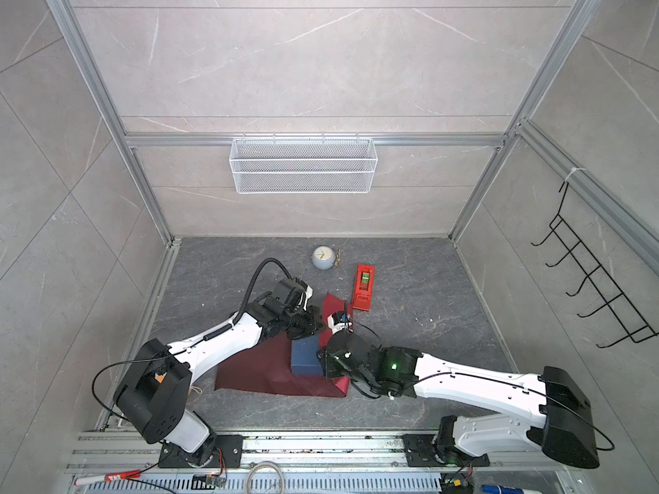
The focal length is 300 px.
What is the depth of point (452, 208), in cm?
116.3
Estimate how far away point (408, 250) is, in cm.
119.1
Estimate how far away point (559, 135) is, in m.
0.779
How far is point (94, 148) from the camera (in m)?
0.820
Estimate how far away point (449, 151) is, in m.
0.983
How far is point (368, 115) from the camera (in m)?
0.887
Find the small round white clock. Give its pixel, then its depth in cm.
(322, 258), 111.0 cm
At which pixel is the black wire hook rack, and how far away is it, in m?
(635, 329), 0.598 m
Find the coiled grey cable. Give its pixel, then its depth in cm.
(248, 485), 70.8 cm
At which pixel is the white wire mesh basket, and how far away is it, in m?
(253, 170), 0.952 m
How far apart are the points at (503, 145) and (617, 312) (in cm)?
56.0
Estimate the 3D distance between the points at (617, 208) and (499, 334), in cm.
52.7
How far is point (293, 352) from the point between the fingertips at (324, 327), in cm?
11.6
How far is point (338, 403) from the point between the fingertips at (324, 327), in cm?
21.2
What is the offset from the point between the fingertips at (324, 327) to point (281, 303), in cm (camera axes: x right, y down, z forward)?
-11.0, -8.8, -17.0
